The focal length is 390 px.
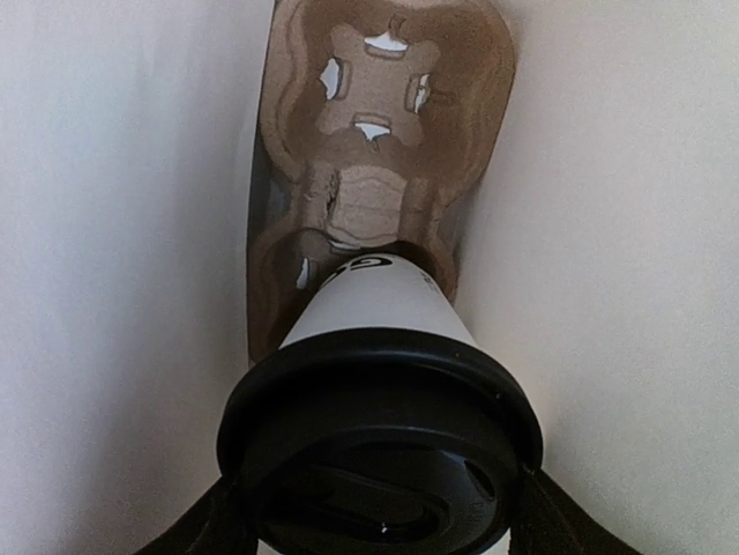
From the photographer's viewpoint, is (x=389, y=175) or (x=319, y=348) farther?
(x=389, y=175)

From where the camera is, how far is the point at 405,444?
6.8cm

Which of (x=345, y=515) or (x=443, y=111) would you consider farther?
(x=443, y=111)

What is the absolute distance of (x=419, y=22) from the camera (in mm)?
156

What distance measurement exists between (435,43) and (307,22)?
6.1cm

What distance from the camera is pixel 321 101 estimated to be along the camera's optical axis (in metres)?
0.17

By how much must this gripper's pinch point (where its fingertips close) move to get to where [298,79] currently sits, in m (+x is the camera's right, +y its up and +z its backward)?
(-0.037, 0.145, -0.071)

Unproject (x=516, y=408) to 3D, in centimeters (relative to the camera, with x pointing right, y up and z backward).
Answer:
(3.1, -2.9, -7.9)

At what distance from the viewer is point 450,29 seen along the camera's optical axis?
0.16 m

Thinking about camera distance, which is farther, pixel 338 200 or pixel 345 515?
pixel 338 200

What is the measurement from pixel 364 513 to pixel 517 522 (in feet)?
0.12

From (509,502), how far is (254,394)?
62mm

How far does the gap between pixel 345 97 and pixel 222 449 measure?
0.502 feet

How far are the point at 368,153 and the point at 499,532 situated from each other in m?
0.16

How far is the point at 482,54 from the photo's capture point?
16.0cm

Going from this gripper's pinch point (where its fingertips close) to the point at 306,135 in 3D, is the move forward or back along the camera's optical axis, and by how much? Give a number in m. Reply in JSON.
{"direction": "forward", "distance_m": 0.083}

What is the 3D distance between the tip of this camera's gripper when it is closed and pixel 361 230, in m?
0.13

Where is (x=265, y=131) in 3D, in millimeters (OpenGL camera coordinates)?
(-52, 67, -171)

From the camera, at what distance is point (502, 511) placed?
0.08 metres

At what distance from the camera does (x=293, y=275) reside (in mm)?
207

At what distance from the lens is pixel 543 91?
0.473ft

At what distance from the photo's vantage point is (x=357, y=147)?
17.9cm

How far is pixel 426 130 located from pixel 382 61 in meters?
0.04

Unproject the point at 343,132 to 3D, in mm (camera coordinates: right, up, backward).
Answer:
(-15, 67, -176)

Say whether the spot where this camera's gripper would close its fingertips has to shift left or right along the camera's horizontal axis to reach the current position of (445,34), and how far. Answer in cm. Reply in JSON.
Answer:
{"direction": "right", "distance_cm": 3.1}
